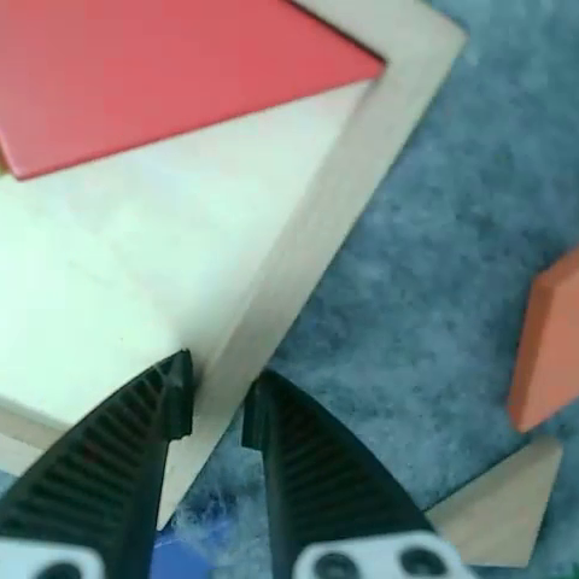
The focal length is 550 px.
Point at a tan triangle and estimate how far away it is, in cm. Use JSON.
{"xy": [506, 521], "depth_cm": 13.1}
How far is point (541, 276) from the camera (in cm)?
11.4
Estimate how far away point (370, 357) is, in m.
0.123
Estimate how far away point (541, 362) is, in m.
0.115
